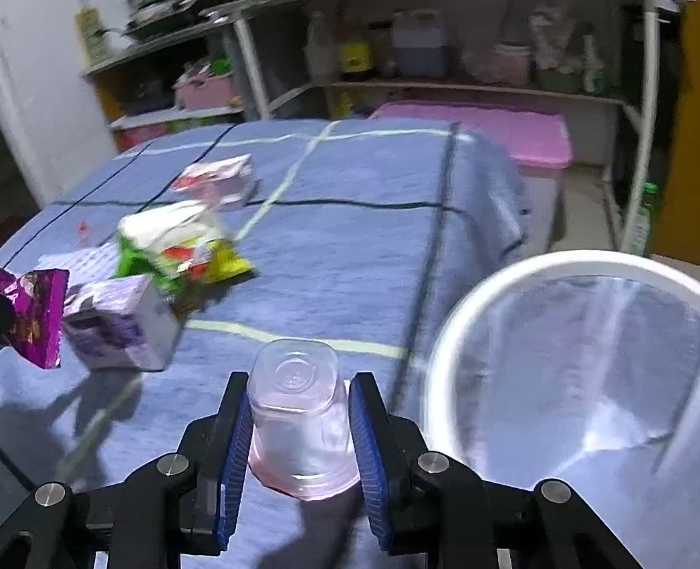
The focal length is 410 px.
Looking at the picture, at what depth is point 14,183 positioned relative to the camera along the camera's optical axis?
2220 millimetres

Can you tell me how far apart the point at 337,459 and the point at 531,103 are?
3.984 ft

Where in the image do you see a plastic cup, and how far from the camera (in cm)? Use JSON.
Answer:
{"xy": [300, 422], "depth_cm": 12.8}

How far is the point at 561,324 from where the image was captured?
0.283 m

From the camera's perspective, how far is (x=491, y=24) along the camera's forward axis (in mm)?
1034

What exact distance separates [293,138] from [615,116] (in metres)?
1.100

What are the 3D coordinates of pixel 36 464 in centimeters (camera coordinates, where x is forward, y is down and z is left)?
(17.9, 11.2, 18.7)

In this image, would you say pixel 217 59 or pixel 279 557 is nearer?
pixel 279 557

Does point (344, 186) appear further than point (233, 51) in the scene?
No

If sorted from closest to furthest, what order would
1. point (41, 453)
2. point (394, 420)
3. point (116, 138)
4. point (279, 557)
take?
point (394, 420) → point (279, 557) → point (41, 453) → point (116, 138)

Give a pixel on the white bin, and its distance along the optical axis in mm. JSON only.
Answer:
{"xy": [440, 369], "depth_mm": 211}

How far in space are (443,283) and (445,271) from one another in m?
0.011

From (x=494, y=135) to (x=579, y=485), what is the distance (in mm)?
816

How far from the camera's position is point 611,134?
3.561 feet

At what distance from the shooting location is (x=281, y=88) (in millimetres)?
1134

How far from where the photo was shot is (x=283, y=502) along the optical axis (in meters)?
0.164

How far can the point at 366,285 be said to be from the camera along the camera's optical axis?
26.7cm

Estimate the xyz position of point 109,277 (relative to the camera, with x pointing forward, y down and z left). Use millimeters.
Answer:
(292, -5, 193)

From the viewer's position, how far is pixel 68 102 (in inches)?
44.17
